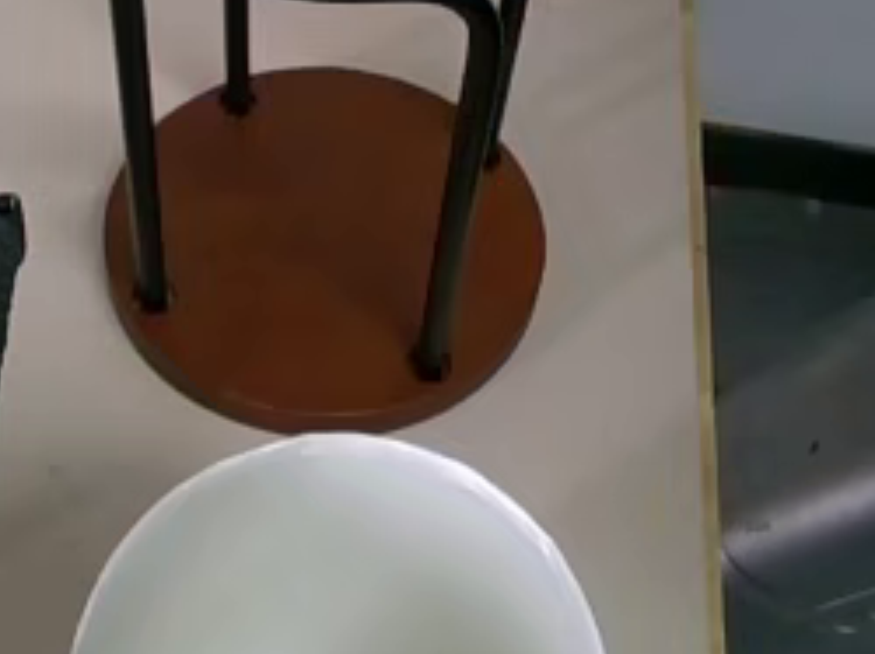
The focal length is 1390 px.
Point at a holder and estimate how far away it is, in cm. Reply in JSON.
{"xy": [295, 271], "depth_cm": 32.1}
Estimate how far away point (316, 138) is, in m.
0.348
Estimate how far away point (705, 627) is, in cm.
27.9
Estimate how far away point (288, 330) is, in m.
0.310
